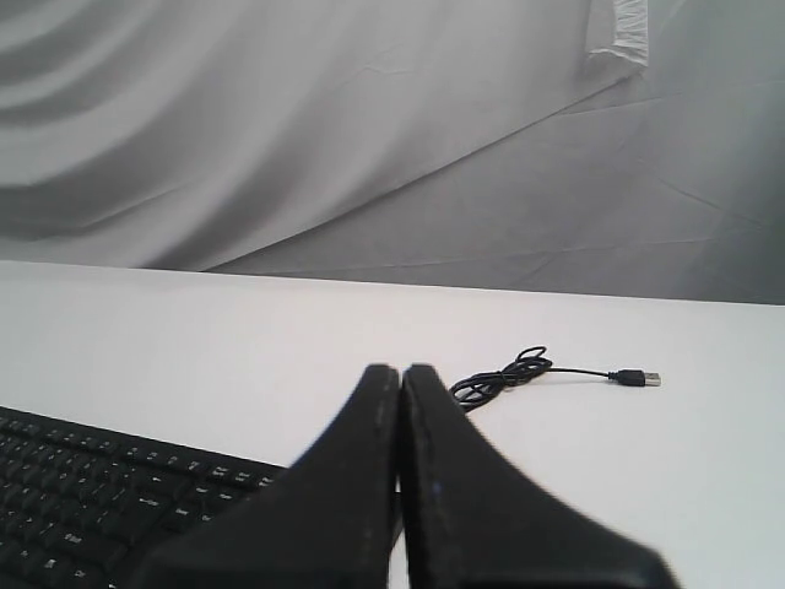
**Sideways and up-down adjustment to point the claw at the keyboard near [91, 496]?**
left: 19.9 centimeters; down: 21.0 centimeters

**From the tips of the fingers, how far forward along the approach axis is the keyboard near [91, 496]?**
23.0 centimeters

